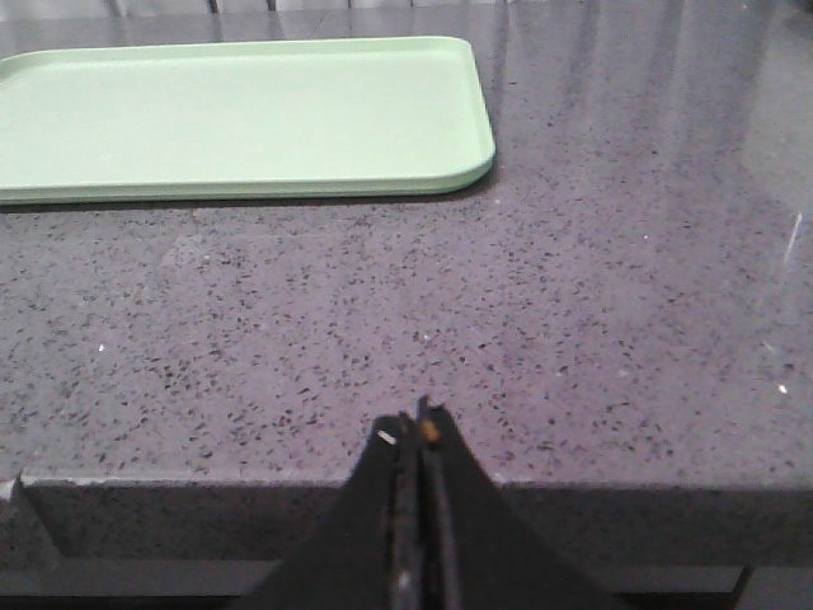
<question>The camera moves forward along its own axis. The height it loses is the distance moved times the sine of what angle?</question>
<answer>about 36°</answer>
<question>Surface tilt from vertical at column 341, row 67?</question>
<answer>about 89°</answer>
